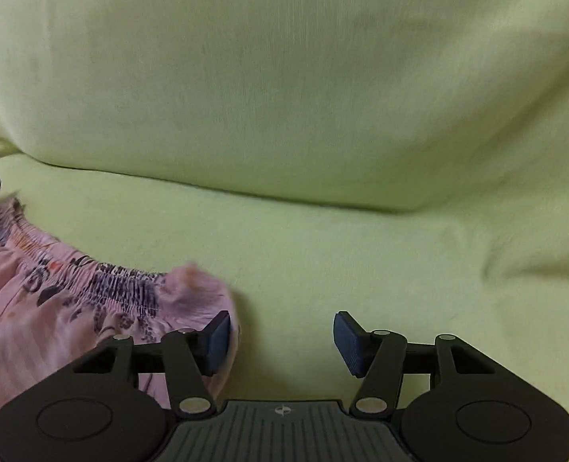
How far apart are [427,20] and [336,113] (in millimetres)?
105

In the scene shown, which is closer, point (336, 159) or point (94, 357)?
point (94, 357)

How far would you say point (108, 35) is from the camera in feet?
0.669

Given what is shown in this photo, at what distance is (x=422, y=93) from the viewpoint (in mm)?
191

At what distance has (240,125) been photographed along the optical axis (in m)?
0.248

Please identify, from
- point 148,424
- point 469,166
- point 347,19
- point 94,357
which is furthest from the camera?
point 469,166

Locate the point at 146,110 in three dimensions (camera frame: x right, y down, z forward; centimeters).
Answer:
(-13.3, -11.9, 25.4)

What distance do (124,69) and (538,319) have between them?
41.2cm

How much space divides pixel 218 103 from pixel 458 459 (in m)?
0.266

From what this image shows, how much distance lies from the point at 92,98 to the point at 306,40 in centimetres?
22.8

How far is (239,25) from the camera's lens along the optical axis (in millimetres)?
185

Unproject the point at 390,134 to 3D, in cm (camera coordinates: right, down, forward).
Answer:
(8.6, -7.9, 22.5)

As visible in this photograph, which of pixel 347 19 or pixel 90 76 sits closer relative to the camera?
pixel 347 19

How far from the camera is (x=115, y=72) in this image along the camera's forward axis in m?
0.230

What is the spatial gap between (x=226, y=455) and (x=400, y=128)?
9.43 inches

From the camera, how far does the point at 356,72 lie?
195mm

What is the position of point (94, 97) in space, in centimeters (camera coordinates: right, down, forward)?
(-20.0, -14.6, 24.9)

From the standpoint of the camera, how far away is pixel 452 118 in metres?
0.202

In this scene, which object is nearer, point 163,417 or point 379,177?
point 163,417

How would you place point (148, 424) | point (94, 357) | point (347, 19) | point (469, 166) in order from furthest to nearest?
point (469, 166) → point (347, 19) → point (94, 357) → point (148, 424)

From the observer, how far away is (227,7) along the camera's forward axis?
0.578ft

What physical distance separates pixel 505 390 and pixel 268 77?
234mm

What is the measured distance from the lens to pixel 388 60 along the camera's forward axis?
18.2 centimetres
